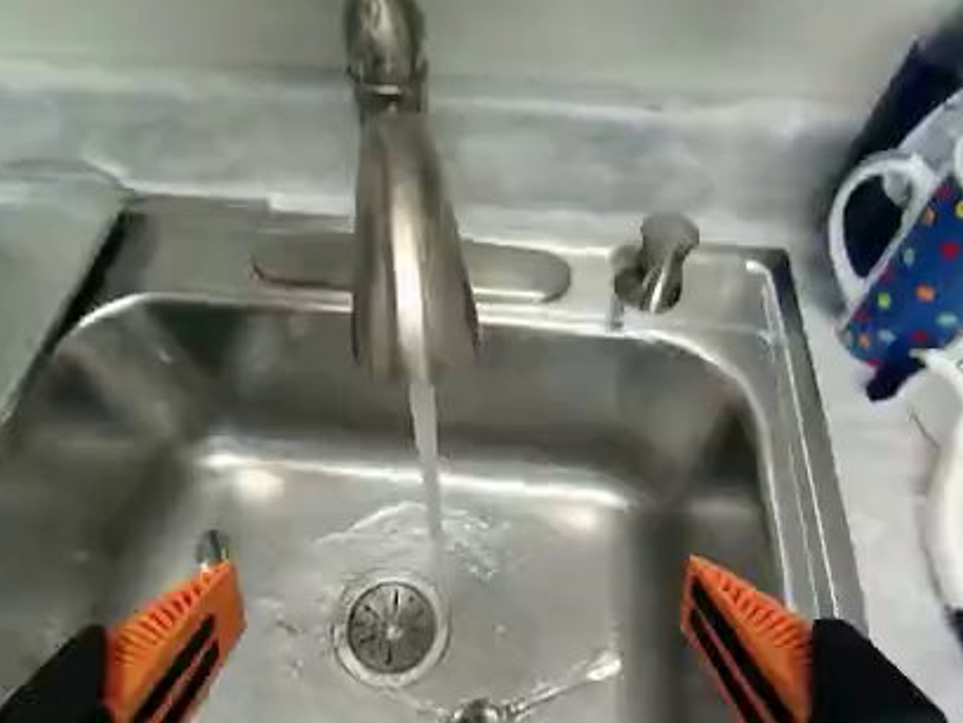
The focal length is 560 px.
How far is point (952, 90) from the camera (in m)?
0.32
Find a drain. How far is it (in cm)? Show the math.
Position in the image: (392, 639)
Edge pixels: (337, 631), (446, 631)
Size in pixels = 446 - 337 = 109 px
True size ~ 10.6 cm
Depth = focal length * true size / size in pixels = 560 * 10.6 / 109 = 54.5 cm
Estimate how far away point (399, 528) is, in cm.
58.0
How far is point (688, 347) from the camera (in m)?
0.43
